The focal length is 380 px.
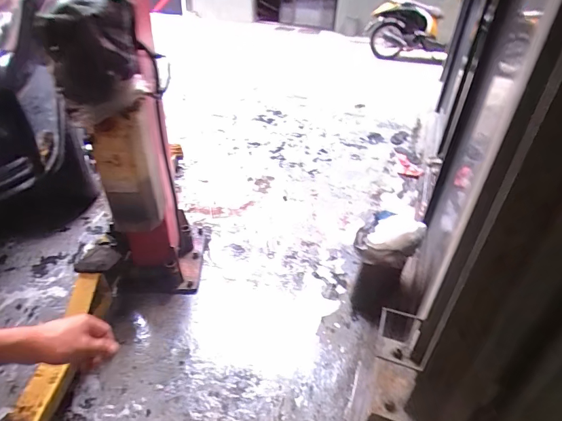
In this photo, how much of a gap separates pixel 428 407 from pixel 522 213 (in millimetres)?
669

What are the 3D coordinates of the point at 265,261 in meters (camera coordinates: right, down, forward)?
(-0.081, 0.256, 1.917)

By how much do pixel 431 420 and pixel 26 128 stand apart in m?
1.946

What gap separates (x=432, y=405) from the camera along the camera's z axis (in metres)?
1.077

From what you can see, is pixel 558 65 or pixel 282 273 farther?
pixel 282 273

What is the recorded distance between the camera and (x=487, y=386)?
0.984 meters

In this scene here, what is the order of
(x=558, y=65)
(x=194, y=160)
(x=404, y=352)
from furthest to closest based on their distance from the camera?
(x=194, y=160)
(x=404, y=352)
(x=558, y=65)

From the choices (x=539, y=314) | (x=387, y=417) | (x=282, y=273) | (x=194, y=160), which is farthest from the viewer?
(x=194, y=160)

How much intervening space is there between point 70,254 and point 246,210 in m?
0.919

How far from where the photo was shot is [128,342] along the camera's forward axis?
151.1 centimetres

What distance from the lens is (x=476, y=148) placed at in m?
2.022

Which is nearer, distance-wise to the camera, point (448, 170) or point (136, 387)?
point (136, 387)

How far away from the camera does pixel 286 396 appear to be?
1.359 metres

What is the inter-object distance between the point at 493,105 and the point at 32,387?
7.186 ft

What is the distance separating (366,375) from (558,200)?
994 mm

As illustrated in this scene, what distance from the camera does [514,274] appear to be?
80.0 cm

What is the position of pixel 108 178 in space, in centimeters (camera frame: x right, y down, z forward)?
(-55.0, -10.3, 120.7)

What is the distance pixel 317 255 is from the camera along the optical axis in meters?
1.936

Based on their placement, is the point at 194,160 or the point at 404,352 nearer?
the point at 404,352

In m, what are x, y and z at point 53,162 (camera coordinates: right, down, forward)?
(-1.245, -0.262, 2.067)

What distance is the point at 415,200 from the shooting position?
2310 mm

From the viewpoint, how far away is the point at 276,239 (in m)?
2.015

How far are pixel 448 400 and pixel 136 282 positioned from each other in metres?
1.302
